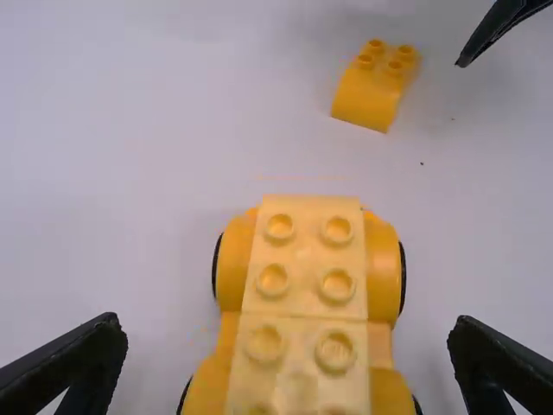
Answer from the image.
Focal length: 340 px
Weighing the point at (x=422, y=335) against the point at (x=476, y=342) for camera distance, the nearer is the point at (x=476, y=342).
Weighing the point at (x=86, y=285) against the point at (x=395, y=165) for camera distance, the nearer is the point at (x=86, y=285).
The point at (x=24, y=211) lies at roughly 15.7 centimetres from the camera.
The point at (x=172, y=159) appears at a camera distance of 17.3 centimetres.
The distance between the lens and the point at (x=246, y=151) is 17.4 centimetres.
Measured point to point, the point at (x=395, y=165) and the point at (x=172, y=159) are 11.2 centimetres apart.
